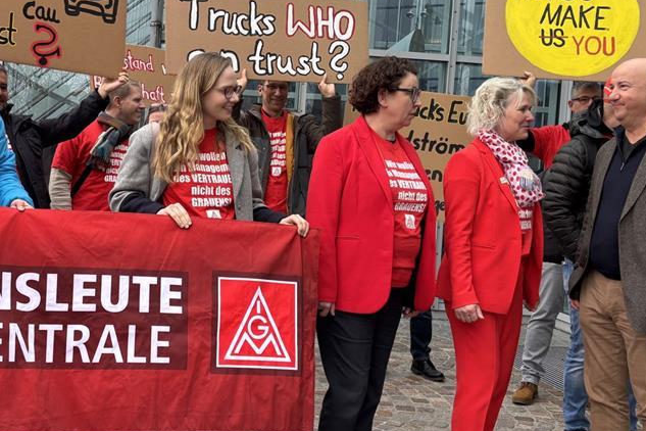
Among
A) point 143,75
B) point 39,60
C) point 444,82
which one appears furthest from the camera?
point 444,82

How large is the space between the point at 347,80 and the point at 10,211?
380 centimetres

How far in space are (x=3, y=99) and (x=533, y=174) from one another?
3.05m

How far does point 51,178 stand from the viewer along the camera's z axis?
600 centimetres

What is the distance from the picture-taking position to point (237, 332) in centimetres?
397

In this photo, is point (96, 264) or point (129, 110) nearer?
point (96, 264)

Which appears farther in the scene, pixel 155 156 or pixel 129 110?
pixel 129 110

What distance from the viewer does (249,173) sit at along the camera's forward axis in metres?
4.15

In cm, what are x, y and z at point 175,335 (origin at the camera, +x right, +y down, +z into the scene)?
(-64, 52, 388)

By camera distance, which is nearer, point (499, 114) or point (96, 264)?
point (96, 264)

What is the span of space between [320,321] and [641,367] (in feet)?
5.04

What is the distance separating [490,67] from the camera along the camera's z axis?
608cm

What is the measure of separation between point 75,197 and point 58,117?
2.83 ft

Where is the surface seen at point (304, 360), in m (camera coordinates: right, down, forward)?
(-0.09, 0.65, 4.08)

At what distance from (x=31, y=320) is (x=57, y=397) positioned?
0.35m

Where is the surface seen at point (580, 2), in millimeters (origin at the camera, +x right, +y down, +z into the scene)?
(1719, -1429, 6175)

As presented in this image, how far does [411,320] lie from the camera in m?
7.33

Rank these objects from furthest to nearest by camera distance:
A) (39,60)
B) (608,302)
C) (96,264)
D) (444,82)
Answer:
(444,82) → (39,60) → (608,302) → (96,264)

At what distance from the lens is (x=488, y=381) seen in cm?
445

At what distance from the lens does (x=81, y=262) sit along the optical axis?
3.75m

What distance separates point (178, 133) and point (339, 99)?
8.64ft

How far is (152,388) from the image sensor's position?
3.83 m

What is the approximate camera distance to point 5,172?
12.9 ft
